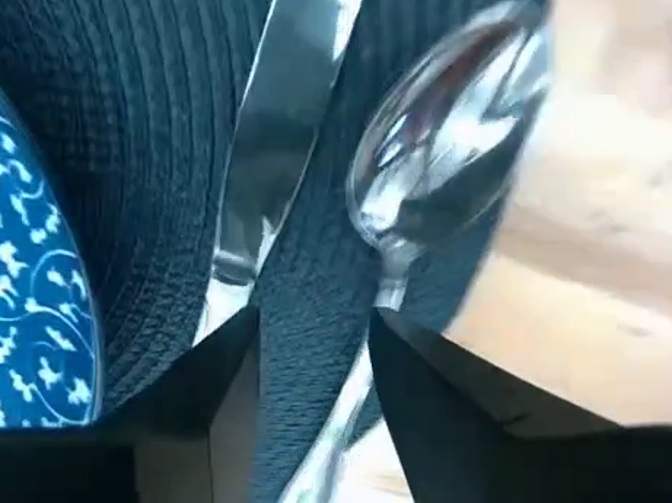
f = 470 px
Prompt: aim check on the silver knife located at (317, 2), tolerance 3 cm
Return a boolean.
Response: False

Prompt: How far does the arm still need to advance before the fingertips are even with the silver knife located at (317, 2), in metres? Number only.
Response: 0.016

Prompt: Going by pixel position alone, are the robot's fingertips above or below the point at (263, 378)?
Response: Above

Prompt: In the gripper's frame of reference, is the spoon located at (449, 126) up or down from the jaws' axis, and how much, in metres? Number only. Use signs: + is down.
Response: -0.043

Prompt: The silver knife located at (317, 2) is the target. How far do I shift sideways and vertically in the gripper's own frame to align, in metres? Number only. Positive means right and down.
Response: (-0.001, -0.069)

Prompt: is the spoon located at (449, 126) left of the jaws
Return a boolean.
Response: False

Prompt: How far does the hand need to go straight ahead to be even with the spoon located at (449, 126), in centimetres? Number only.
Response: 1.6

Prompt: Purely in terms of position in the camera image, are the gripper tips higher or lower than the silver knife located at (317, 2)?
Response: Lower

